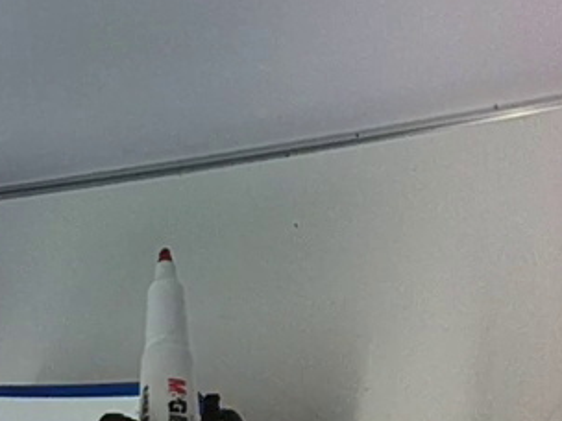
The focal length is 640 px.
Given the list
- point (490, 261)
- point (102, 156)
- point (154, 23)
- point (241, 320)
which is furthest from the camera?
point (102, 156)

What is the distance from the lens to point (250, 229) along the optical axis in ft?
2.063

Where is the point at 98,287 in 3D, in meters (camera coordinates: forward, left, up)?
(0.654, 0.190, -0.084)

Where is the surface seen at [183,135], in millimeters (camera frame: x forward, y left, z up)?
(754, 116, 90)

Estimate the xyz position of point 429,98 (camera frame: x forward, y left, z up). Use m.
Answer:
(0.637, -0.154, 0.111)

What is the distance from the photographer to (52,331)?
0.628 meters

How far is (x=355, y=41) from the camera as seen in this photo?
0.604 m

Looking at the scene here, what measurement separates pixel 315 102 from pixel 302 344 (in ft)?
0.906

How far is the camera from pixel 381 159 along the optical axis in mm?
624

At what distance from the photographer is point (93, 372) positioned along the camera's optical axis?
570mm

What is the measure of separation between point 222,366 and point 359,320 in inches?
4.70

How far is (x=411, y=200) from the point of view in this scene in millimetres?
573

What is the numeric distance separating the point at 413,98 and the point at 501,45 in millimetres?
111

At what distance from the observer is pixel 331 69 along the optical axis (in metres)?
0.636

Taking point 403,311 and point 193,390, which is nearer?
point 193,390

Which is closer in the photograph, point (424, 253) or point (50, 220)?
point (424, 253)

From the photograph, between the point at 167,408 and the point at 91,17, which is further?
the point at 91,17

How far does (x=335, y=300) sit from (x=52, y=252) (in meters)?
0.372

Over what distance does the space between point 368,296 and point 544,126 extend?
0.752ft

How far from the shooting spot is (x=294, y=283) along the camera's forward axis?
0.558 metres

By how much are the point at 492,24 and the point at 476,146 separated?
11.4 cm

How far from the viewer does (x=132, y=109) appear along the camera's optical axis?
0.738m

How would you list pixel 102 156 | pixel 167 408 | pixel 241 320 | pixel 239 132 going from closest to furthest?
pixel 167 408
pixel 241 320
pixel 239 132
pixel 102 156
